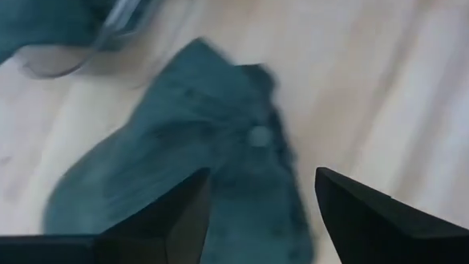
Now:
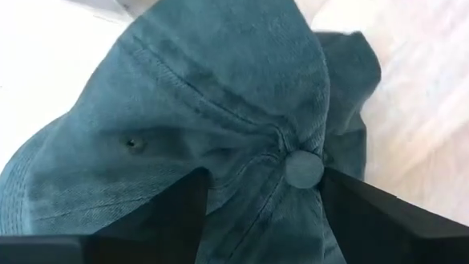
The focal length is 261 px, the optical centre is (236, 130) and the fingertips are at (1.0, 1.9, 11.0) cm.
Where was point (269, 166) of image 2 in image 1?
[239, 138]
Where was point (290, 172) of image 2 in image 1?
[252, 138]
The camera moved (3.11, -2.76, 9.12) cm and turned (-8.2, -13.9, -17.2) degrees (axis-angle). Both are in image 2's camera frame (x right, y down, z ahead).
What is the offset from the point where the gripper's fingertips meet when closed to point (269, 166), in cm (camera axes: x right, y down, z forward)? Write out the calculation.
Same point in image 1: (239, 138)
Lens distortion: small
Without the rotation = (239, 138) rotated by (8.2, 13.9, 17.2) degrees = (306, 111)
Shift in y = 111 - 166 = -55 px
Pixels from centre = 111 - 130 = -19 px
Depth = (focal length · move down - pixels from centre · move ahead) / shift = (261 · (-2.76) - (-19) · 9.12) / (-55) = (-720.36 - (-173.28)) / (-55) = -547.08 / (-55) = 9.9 cm
Right of the camera = (x - centre x) · depth / focal length = (269 - 236) · 9.9 / 261 = 1.3 cm
Down from the camera = (y - centre y) · depth / focal length = (166 - 130) · 9.9 / 261 = 1.4 cm
From the fingertips = (right, down, depth) - fingertips = (1.3, 1.4, 9.9) - (1.0, 1.9, 11.0) = (0.3, -0.5, -1.1) cm
Between the fingers? yes
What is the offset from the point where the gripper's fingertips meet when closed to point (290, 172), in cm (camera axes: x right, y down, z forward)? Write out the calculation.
Same point in image 1: (252, 138)
Lens distortion: small
Without the rotation = (252, 138) rotated by (8.2, 13.9, 17.2) degrees = (320, 115)
Shift in y = 115 - 172 = -57 px
Pixels from centre = 115 - 130 = -15 px
Depth = (focal length · move down - pixels from centre · move ahead) / shift = (261 · (-2.76) - (-15) · 9.12) / (-57) = (-720.36 - (-136.8)) / (-57) = -583.56 / (-57) = 10.2 cm
Right of the camera = (x - centre x) · depth / focal length = (290 - 236) · 10.2 / 261 = 2.1 cm
Down from the camera = (y - centre y) · depth / focal length = (172 - 130) · 10.2 / 261 = 1.6 cm
From the fingertips = (right, down, depth) - fingertips = (2.1, 1.6, 10.2) - (1.0, 1.9, 11.0) = (1.1, -0.3, -0.8) cm
Between the fingers? yes
